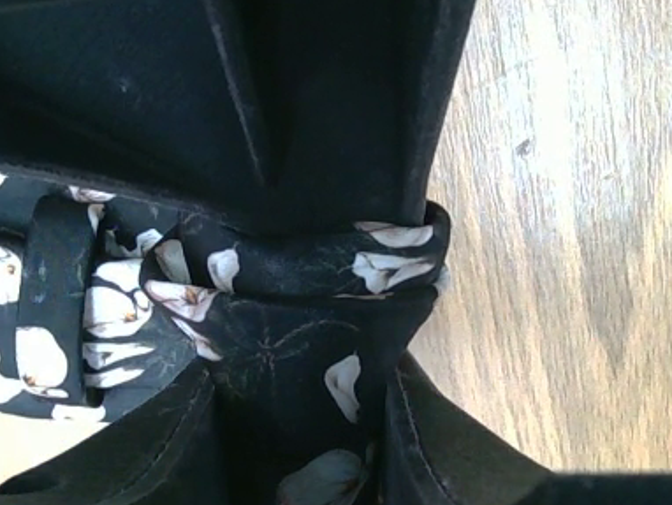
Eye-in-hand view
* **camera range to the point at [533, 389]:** 16.5 centimetres.
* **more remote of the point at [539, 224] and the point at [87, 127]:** The point at [539, 224].
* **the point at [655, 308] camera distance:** 15.6 centimetres.
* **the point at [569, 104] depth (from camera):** 14.1 centimetres.
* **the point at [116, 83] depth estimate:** 8.2 centimetres.
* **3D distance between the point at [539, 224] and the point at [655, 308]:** 3.5 centimetres.
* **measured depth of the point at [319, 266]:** 9.9 centimetres.
